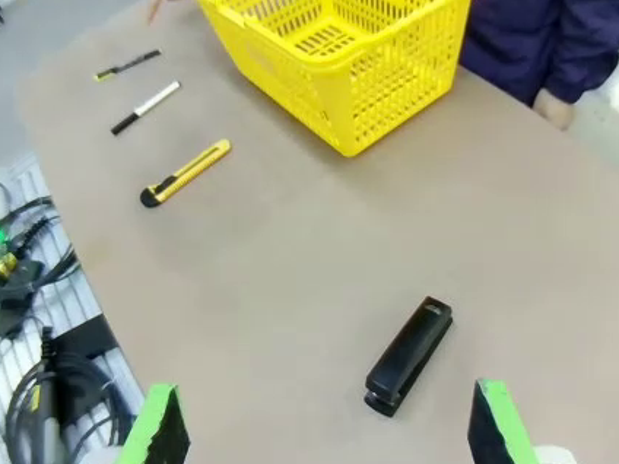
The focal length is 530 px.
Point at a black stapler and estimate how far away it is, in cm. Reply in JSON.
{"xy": [408, 355], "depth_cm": 46.9}
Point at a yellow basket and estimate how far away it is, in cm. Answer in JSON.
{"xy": [400, 85], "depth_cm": 60.8}
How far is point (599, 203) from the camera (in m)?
0.565
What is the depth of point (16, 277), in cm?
83.6
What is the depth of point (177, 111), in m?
0.793
